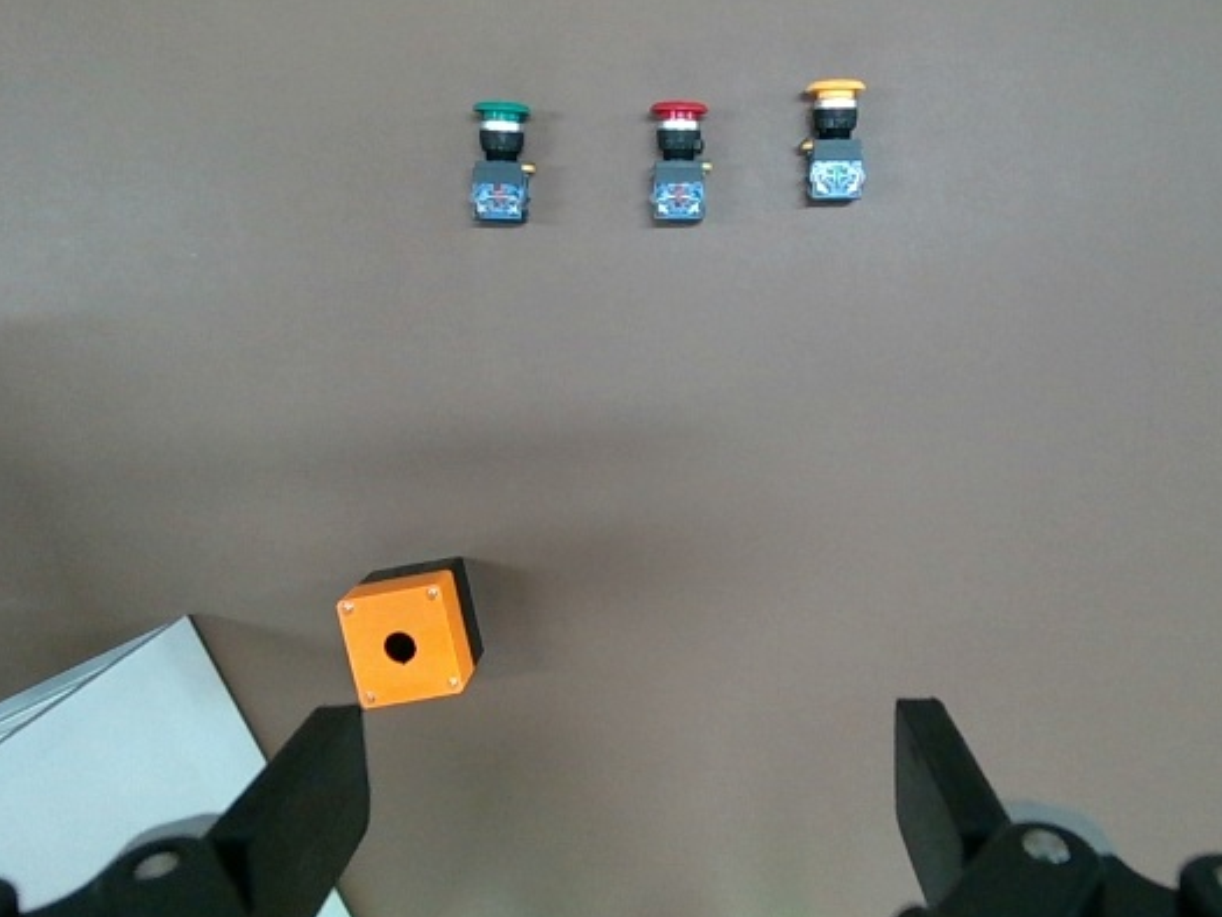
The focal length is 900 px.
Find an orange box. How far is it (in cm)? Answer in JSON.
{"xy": [413, 641], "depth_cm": 61.6}
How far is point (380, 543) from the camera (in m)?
0.660
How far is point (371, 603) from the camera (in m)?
0.601
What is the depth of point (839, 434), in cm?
64.8
